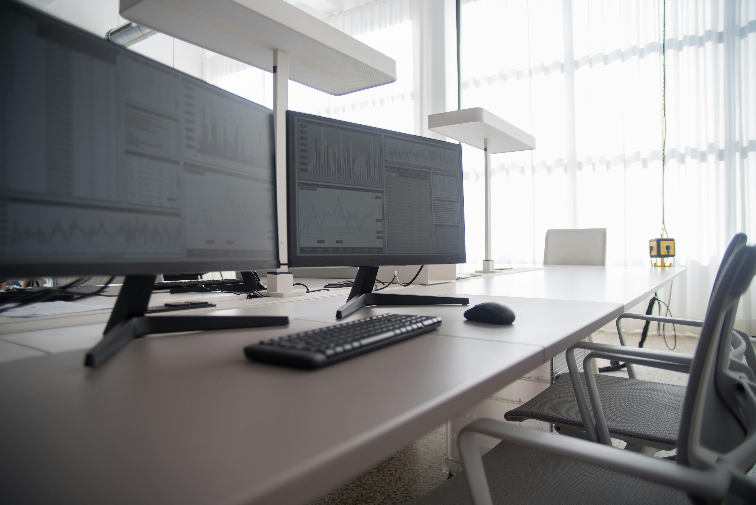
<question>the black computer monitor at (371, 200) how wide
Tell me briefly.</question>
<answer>roughly 44.9 centimeters</answer>
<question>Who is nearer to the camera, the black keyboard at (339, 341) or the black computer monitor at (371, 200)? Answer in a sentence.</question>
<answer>The black keyboard is closer to the camera.</answer>
